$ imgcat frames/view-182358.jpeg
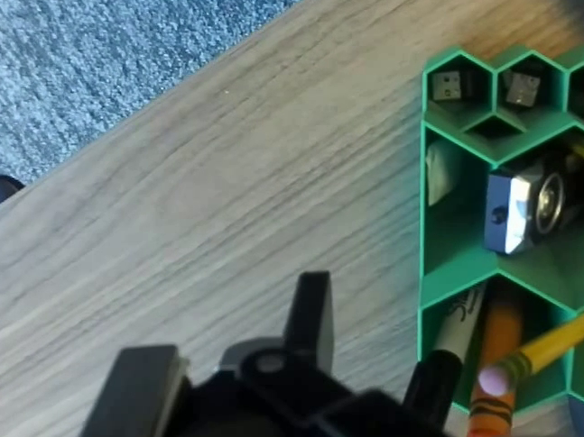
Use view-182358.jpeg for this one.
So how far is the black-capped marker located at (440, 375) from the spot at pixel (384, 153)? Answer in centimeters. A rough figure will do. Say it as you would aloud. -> eleven centimetres
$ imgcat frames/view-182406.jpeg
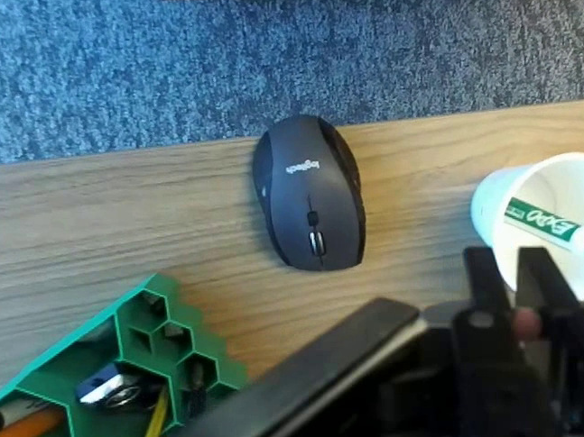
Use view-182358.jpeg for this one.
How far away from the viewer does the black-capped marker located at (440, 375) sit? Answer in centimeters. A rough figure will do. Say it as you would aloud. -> twenty-two centimetres
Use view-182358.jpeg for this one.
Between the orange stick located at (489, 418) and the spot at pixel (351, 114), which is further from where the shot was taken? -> the spot at pixel (351, 114)
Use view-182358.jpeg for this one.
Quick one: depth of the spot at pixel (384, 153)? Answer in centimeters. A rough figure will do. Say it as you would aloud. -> twenty-nine centimetres
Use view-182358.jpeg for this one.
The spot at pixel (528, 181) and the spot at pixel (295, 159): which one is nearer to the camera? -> the spot at pixel (528, 181)
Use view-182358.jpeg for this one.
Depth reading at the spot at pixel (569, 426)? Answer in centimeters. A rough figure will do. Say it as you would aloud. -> thirty-one centimetres
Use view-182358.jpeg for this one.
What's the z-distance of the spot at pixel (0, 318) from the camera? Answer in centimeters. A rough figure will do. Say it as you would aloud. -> thirty-seven centimetres
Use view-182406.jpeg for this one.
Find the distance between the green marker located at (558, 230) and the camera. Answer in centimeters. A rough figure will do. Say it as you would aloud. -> thirty-eight centimetres
